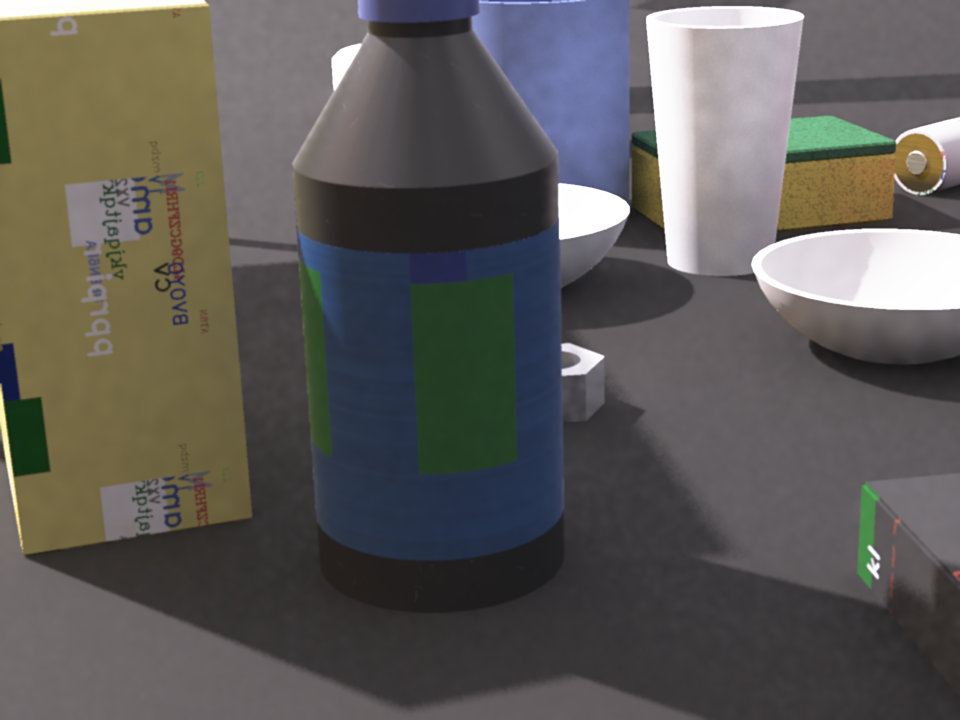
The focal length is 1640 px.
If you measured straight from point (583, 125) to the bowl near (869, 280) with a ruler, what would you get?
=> roughly 17.1 centimetres
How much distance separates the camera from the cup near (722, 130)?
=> roughly 67.7 centimetres
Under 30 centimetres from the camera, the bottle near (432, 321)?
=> no
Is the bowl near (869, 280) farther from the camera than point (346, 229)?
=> yes
